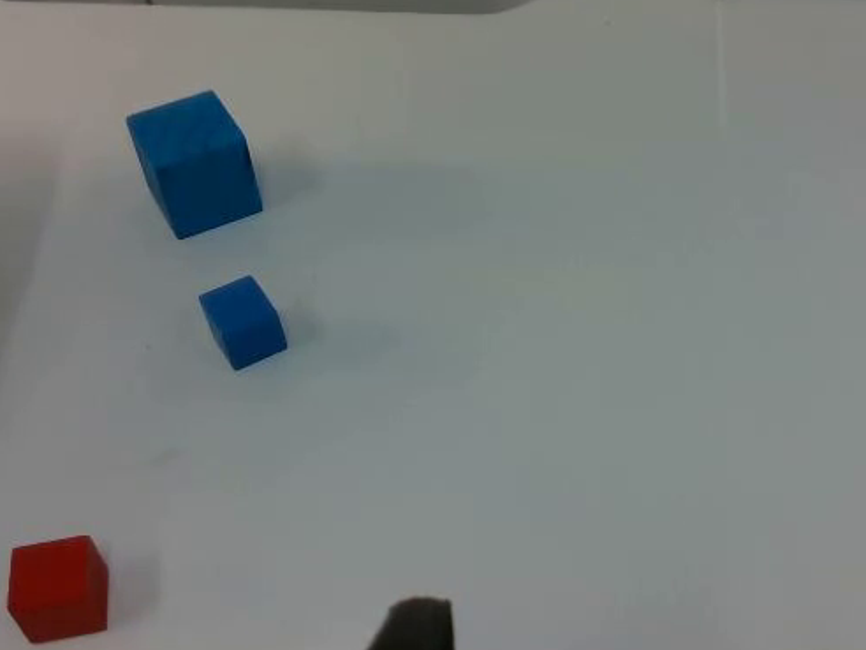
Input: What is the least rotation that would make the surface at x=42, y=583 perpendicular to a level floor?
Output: About 87 deg.
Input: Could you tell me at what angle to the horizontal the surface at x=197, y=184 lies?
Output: About 83 deg.
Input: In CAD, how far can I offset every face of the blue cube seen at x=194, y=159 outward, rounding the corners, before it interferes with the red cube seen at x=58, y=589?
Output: About 200mm.
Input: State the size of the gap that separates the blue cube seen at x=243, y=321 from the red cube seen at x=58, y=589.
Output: About 116mm.
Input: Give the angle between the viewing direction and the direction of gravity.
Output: About 44 deg.
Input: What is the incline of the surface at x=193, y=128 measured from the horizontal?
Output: About 1 deg.
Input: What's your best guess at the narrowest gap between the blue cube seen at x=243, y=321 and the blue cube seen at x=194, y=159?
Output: About 70mm.
